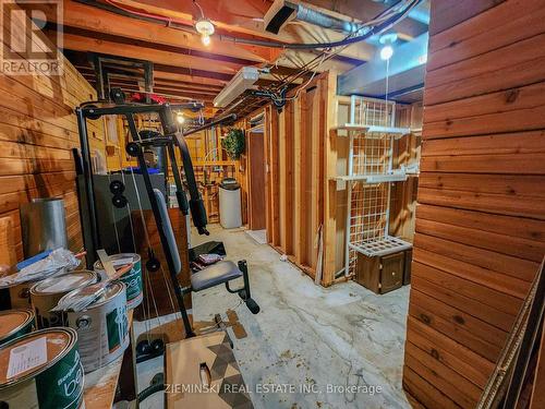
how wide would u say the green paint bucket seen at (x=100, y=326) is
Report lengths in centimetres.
13.8
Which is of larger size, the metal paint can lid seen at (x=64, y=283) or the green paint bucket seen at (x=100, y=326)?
green paint bucket
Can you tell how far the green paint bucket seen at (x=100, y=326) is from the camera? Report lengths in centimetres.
64.9
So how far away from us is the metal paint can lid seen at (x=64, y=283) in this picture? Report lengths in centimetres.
70.2
